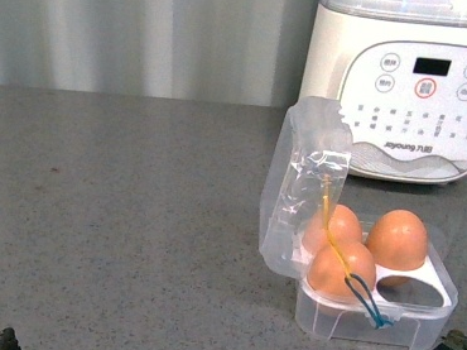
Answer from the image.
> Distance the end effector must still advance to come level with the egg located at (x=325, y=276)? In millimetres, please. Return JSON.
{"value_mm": 188}
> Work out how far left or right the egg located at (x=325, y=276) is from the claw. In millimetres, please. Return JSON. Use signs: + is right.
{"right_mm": 83}
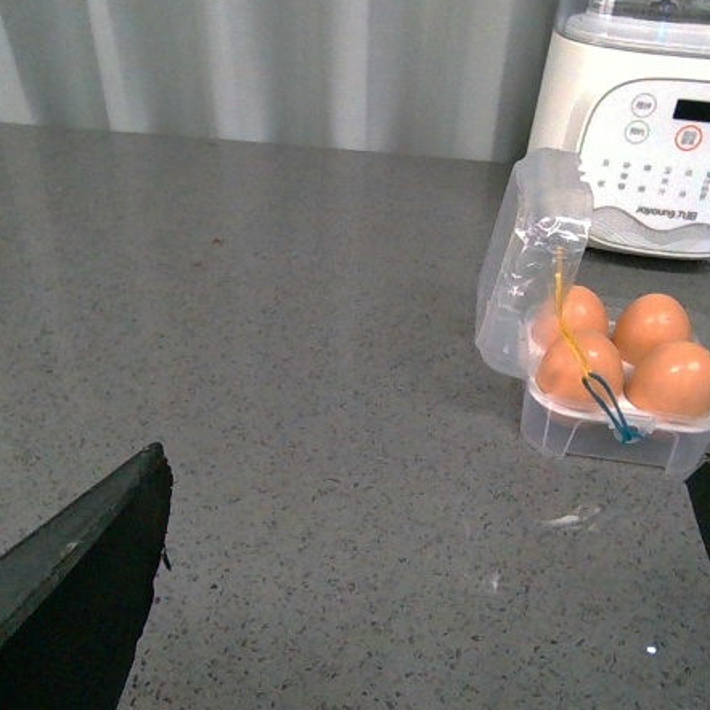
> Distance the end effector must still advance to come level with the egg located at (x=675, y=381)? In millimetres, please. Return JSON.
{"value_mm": 177}
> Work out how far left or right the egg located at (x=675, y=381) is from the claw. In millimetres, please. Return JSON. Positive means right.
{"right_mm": 136}
